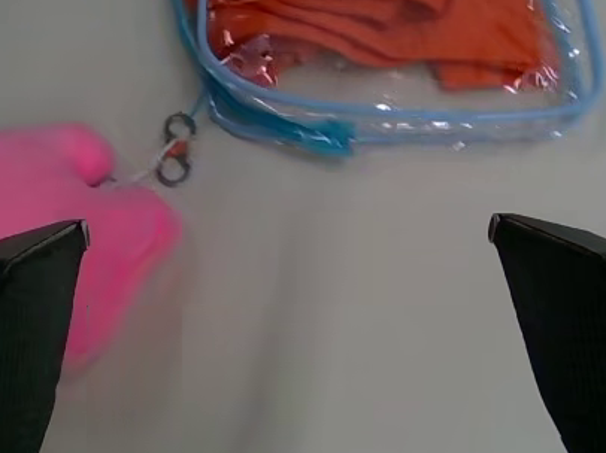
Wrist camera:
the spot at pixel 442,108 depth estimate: 27.8 centimetres
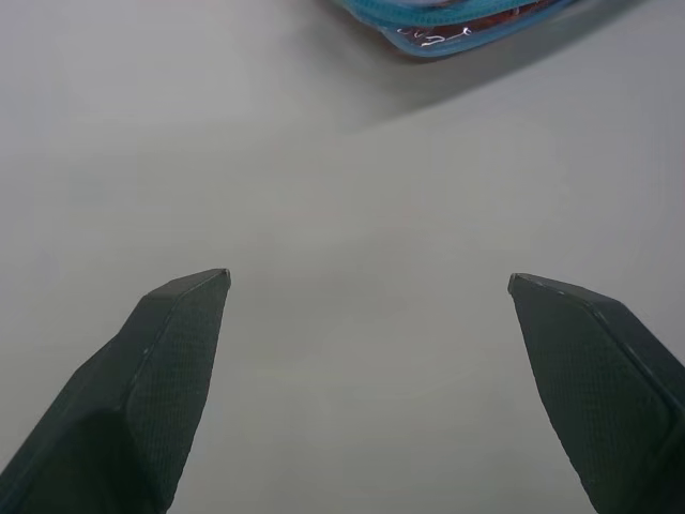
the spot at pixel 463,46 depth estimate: 20.1 centimetres
